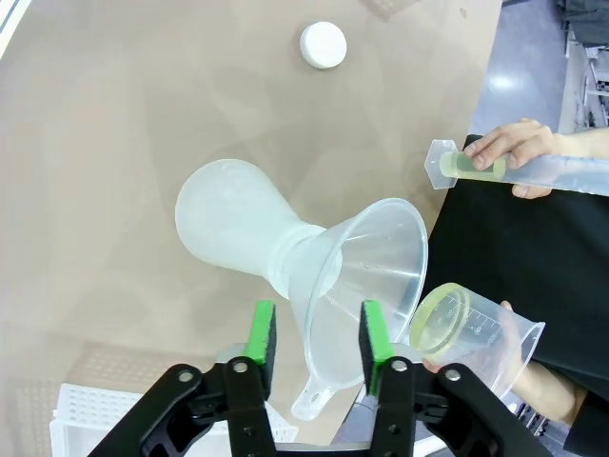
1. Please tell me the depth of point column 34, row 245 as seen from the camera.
That's 246 millimetres.
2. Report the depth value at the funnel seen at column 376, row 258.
Around 198 millimetres.
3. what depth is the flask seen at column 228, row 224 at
About 249 millimetres.
